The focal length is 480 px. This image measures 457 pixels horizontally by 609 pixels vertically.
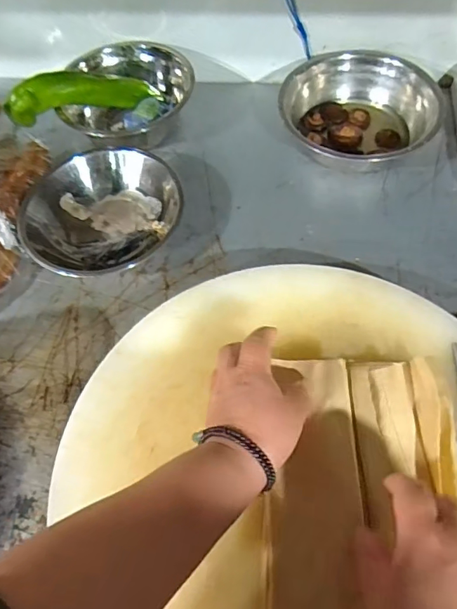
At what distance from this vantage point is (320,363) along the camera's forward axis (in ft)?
1.391

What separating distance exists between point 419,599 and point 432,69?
2.214 ft

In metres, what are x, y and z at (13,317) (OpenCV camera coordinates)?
(-0.249, 0.015, 0.558)

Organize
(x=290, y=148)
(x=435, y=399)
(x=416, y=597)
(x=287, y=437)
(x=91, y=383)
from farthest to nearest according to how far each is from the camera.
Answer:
(x=290, y=148), (x=91, y=383), (x=435, y=399), (x=287, y=437), (x=416, y=597)

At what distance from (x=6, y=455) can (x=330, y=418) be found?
0.319m

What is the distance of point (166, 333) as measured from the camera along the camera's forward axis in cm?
47.9

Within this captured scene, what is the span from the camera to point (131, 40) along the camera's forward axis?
0.665 m

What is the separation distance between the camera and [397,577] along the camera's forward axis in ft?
0.900

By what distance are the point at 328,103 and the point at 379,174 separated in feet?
0.439

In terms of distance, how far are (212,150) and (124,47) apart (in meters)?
0.191

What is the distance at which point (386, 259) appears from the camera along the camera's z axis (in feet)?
1.848

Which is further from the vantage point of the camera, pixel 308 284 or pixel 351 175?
pixel 351 175

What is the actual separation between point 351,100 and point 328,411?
1.482 feet

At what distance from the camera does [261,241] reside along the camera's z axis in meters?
0.585

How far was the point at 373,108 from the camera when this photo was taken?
2.176 feet

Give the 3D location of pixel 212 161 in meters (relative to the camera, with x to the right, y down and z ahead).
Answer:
(-0.021, -0.194, 0.654)

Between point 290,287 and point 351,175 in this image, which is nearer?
point 290,287

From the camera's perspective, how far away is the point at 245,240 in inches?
23.06

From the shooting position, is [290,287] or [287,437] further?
[290,287]

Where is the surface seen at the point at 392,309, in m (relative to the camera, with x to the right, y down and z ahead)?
(0.159, 0.005, 0.468)

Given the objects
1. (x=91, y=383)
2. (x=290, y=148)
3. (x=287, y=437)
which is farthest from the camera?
(x=290, y=148)

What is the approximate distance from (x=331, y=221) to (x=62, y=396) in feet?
1.218

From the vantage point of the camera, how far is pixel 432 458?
0.378m
